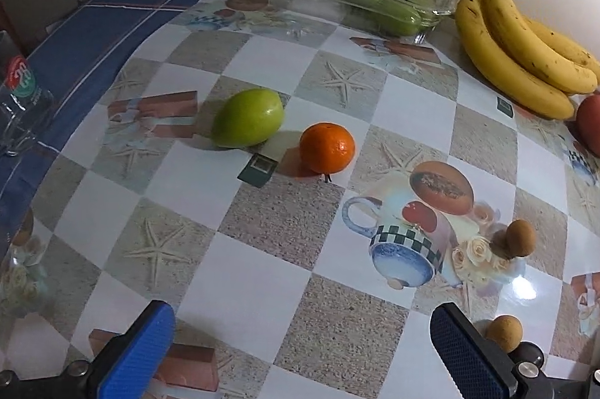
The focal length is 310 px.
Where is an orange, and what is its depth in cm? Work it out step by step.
Pixel: (326, 147)
Edge pixels: (300, 136), (351, 161)
Apparent size = √((351 − 300)² + (161 − 136)²) = 57 px
True size ≈ 3.6 cm
Distance = focal length × true size / apparent size = 310 × 3.6 / 57 = 19.6 cm
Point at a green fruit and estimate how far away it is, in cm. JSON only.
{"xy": [247, 117], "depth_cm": 19.2}
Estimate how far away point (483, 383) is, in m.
0.07
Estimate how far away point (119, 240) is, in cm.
19.1
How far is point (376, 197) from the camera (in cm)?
20.6
